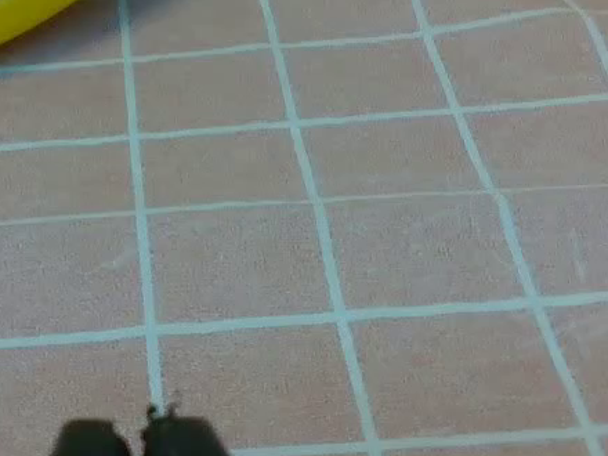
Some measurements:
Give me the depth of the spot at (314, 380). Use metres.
0.300 m.
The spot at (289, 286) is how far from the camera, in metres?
Close to 0.322 m.
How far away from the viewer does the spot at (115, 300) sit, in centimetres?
Around 31.5 cm.
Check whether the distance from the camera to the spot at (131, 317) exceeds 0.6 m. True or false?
false
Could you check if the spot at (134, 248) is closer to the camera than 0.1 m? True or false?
false
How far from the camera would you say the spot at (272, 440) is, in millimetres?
286 mm.
